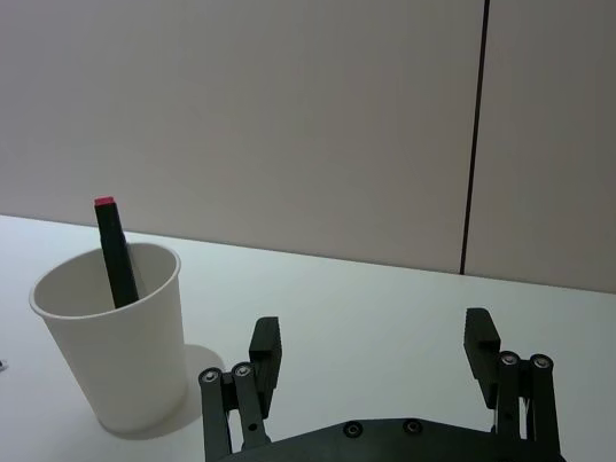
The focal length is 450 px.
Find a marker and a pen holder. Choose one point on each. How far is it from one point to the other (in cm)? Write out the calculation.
Marker: pixel (116, 256), depth ≈ 32.8 cm
Pen holder: pixel (124, 353), depth ≈ 28.6 cm
Offset in the image plane ≈ 6.3 cm
Depth offset = 32.8 - 28.6 = 4.2 cm
Total distance = √(offset in the image plane² + depth offset²) = √(6.3² + 4.2²) = 7.6 cm
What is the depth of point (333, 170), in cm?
50.2
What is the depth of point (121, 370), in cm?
29.2
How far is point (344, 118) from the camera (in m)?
0.47
